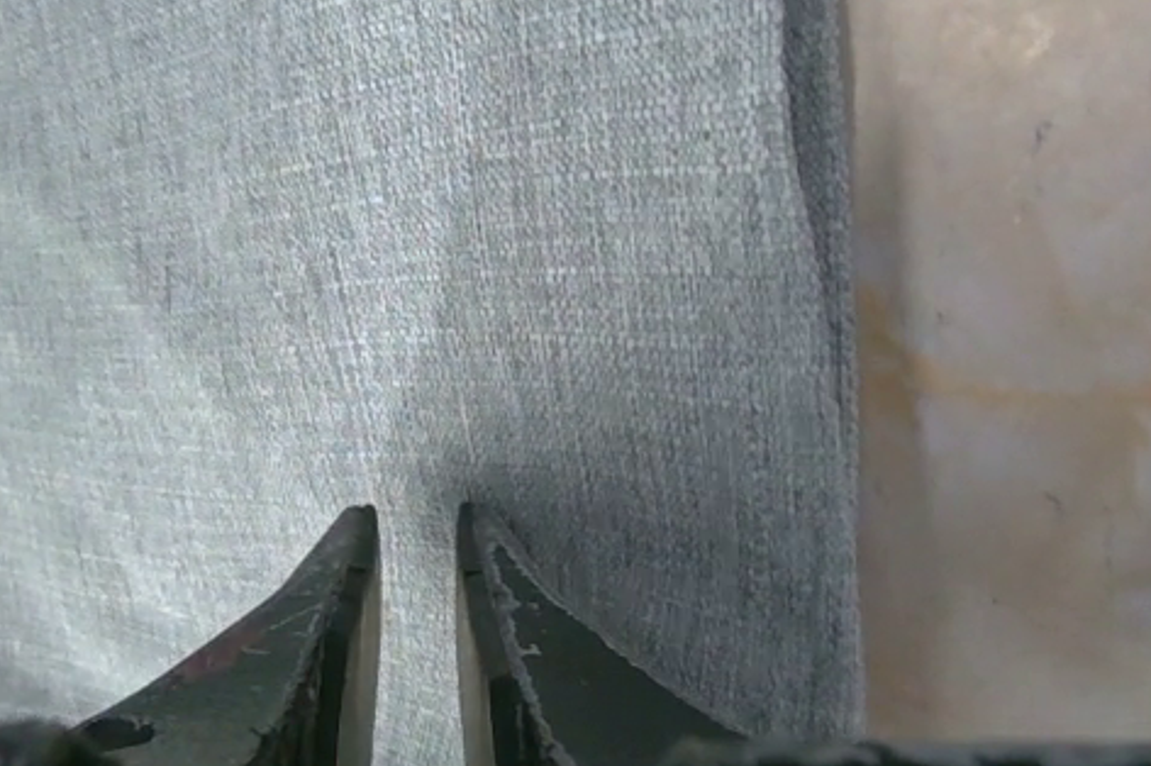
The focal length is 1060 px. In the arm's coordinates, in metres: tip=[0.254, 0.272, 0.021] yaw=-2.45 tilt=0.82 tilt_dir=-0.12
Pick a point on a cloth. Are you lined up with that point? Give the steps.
Cloth: at (254, 123)
Going straight down, the gripper lands at: (440, 513)
Offset right in the picture ≈ -0.033 m
Offset up in the picture ≈ 0.053 m
Picture right, in the arm's axes = (cos(yaw), sin(yaw)) = (cos(-2.45), sin(-2.45)) = (-0.770, -0.638)
Picture up, in the arm's axes = (-sin(yaw), cos(yaw)) = (0.638, -0.770)
Move = offset right * picture right + offset up * picture up = -0.033 * (-0.770, -0.638) + 0.053 * (0.638, -0.770) = (0.059, -0.020) m
New position = tip + move = (0.254, 0.272) + (0.059, -0.020) = (0.313, 0.252) m
Length of the move = sqrt(0.059^2 + (-0.020)^2) = 0.062 m
Lined up (within 0.02 m)? 0.062 >= 0.02, so no
